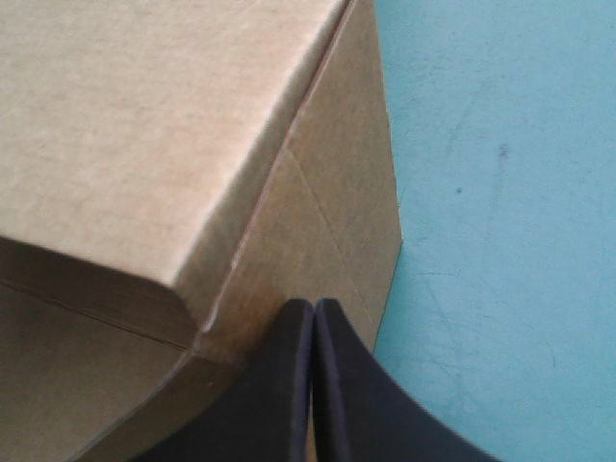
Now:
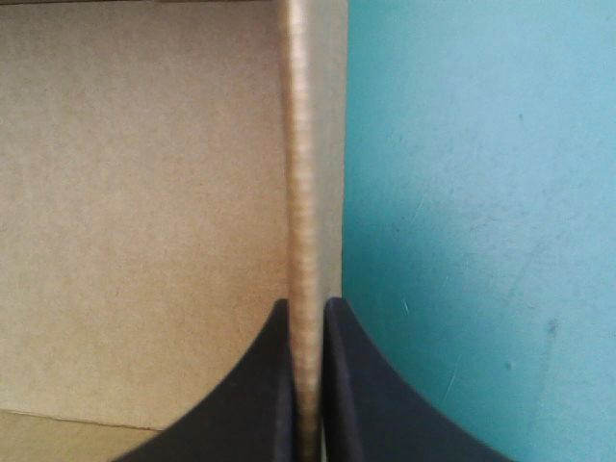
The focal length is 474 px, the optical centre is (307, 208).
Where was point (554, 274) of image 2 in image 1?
[501, 106]
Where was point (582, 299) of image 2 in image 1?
[531, 124]
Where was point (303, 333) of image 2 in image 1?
moved
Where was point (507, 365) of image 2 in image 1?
[458, 191]
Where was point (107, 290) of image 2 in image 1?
out of view
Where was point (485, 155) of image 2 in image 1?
[431, 19]
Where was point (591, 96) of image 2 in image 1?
out of view
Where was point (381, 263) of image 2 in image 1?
hidden
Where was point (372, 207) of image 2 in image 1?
hidden
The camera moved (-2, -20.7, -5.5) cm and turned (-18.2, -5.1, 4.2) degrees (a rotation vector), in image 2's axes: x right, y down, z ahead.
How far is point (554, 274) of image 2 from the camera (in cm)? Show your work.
In image 1: (501, 106)
Lens distortion: small
With the camera's turn undone = (501, 106) rotated by (18.2, 5.1, -4.2) degrees = (569, -98)
Disparity in y = -98 − 274 = -372 px
Pixels from centre = -98 − 208 = -306 px
Depth = (focal length × move down − pixels from centre × move ahead) ÷ disparity = (474 × (-20.7) − (-306) × (-5.5)) ÷ (-372) = (-9811.8 − 1683) ÷ (-372) = -11494.8 ÷ (-372) = 30.9 cm
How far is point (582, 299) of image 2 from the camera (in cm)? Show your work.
In image 1: (531, 124)
Lens distortion: small
With the camera's turn undone = (531, 124) rotated by (18.2, 5.1, -4.2) degrees = (604, -78)
Disparity in y = -78 − 299 = -377 px
Pixels from centre = -78 − 208 = -286 px
Depth = (focal length × move down − pixels from centre × move ahead) ÷ disparity = (474 × (-20.7) − (-286) × (-5.5)) ÷ (-377) = (-9811.8 − 1573) ÷ (-377) = -11384.8 ÷ (-377) = 30.2 cm
